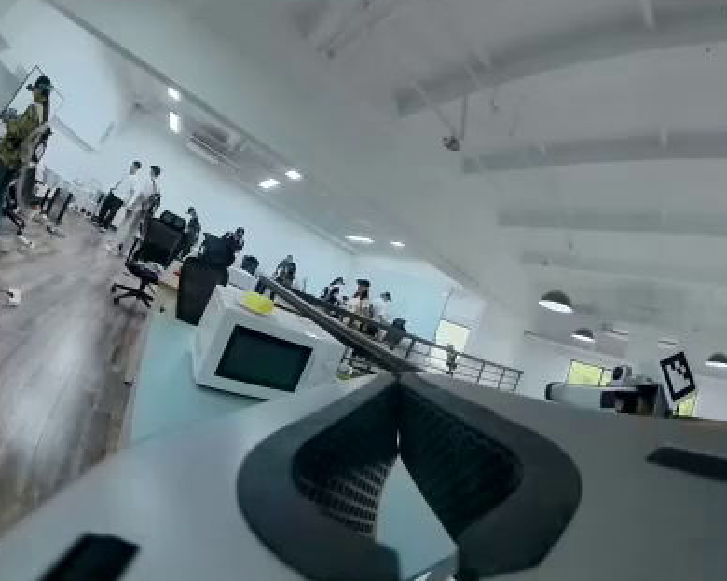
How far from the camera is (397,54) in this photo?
2253 mm

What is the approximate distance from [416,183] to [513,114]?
1.559 meters

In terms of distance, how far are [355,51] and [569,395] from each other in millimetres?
3392

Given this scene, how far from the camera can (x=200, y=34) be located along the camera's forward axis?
1731mm

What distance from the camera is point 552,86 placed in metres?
1.907

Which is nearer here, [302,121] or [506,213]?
[302,121]

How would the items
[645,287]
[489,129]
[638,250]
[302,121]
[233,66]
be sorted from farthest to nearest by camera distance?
1. [645,287]
2. [638,250]
3. [489,129]
4. [302,121]
5. [233,66]

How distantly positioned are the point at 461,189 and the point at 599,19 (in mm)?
3135

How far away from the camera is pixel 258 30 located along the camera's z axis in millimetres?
1967

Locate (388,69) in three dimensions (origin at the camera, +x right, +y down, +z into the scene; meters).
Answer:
(0.235, -2.426, 2.509)

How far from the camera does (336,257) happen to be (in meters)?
5.755

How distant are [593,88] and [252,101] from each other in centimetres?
328.3

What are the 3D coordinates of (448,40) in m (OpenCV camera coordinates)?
(0.744, -2.279, 1.875)

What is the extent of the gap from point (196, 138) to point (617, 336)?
389.17 inches

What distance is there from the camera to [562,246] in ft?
14.425

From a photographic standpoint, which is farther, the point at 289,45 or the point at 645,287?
the point at 645,287

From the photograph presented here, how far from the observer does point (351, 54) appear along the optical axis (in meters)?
2.408

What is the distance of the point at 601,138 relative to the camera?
7.219 feet

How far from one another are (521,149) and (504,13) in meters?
1.747

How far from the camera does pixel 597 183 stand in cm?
279.3

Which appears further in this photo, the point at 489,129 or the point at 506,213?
the point at 506,213

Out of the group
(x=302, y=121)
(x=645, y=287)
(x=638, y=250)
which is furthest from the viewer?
(x=645, y=287)

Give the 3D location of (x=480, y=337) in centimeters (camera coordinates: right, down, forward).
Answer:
(220.2, 96.1, 515.5)
